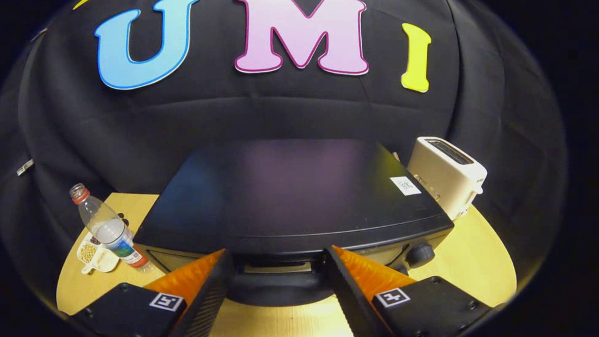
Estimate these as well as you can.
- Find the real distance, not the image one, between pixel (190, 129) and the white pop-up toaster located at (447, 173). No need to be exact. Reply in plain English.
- The white pop-up toaster located at (447, 173) lies at a distance from pixel (190, 129) of about 0.67 metres.
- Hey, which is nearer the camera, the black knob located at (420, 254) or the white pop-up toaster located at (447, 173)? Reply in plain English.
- Looking at the black knob located at (420, 254) and the white pop-up toaster located at (447, 173), what sits nearer the lens is the black knob.
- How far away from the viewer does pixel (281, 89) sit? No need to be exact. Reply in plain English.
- The camera is separated from pixel (281, 89) by 0.45 metres.
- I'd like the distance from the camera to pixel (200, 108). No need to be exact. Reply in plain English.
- The z-distance from the camera to pixel (200, 108) is 0.43 metres.
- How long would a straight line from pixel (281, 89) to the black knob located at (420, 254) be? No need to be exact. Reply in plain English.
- The black knob located at (420, 254) lies at a distance from pixel (281, 89) of about 0.47 metres.
